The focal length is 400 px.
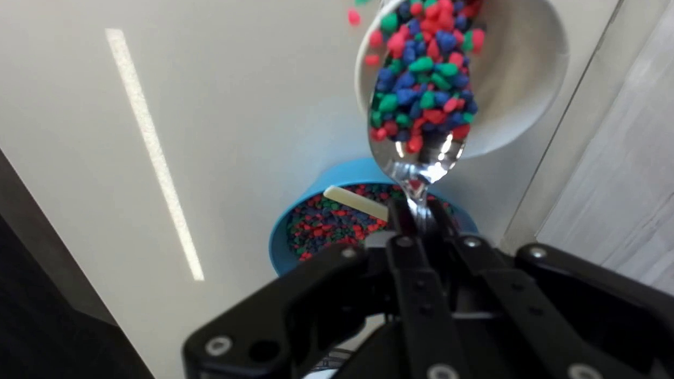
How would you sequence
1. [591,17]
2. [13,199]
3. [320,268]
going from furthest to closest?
[13,199] > [591,17] > [320,268]

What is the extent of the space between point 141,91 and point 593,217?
359 mm

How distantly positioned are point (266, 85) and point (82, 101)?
0.15 m

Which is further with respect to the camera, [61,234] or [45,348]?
[45,348]

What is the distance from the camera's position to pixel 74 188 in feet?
1.27

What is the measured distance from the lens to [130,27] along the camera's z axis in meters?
0.28

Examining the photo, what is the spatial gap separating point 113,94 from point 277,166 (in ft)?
0.46

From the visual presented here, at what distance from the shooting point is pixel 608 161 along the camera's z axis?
28.3cm

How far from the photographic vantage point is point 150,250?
0.45 meters

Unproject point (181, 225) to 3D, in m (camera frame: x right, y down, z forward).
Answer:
(-0.164, 0.038, 0.419)

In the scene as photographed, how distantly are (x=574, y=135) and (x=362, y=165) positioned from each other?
17.0 centimetres

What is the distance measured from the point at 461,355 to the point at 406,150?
0.329ft

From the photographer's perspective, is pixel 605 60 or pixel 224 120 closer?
pixel 605 60

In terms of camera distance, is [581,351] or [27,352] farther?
[27,352]

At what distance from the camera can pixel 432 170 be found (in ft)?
0.53

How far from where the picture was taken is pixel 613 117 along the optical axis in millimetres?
282

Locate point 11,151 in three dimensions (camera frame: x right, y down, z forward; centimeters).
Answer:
(-29.4, -3.4, 36.3)

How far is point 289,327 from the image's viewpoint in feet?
0.30

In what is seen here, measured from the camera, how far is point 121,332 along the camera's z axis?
2.71m

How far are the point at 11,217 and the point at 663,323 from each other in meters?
2.60

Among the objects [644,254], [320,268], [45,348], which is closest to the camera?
[320,268]

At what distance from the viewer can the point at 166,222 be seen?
41.6 centimetres

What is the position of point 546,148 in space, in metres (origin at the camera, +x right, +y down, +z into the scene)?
(0.175, -0.034, 0.328)
